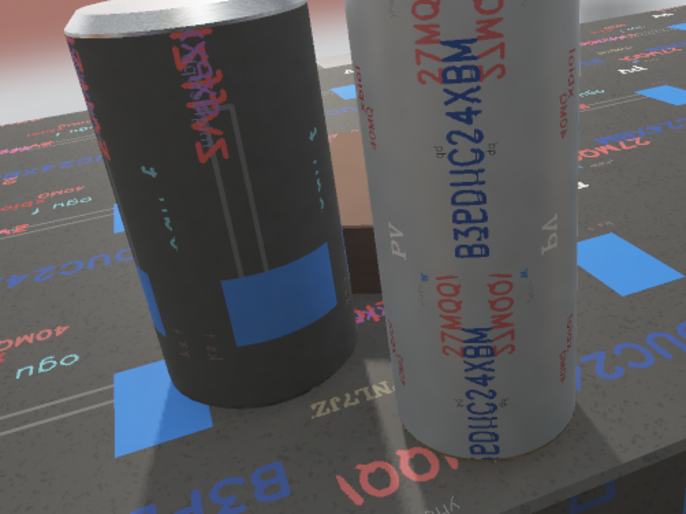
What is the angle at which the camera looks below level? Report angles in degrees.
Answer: 27°.
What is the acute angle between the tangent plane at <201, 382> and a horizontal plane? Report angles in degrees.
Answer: 90°.
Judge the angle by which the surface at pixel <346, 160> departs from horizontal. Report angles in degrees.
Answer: 0°.
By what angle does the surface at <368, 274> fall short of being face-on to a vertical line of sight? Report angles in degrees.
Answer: 90°.
